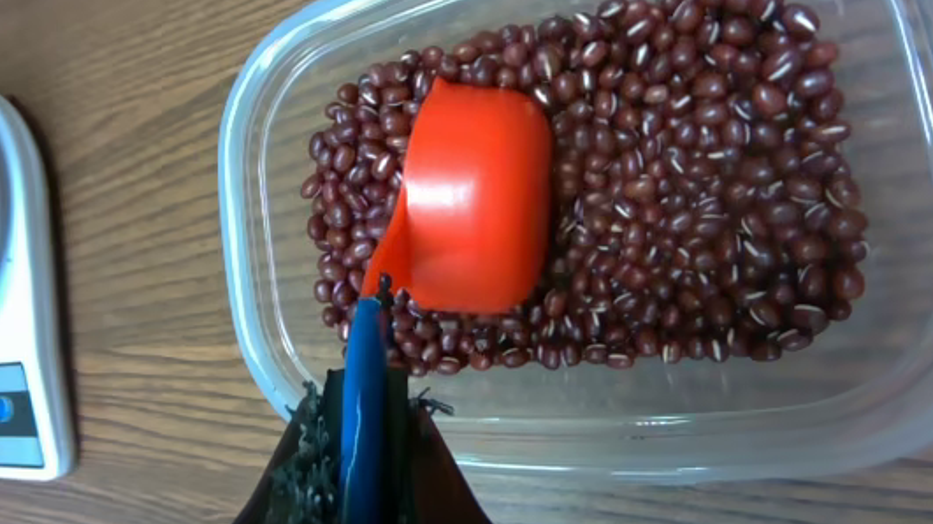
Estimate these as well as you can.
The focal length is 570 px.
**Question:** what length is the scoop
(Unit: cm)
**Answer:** Approx. 5.7 cm.

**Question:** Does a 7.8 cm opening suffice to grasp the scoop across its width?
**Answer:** Yes.

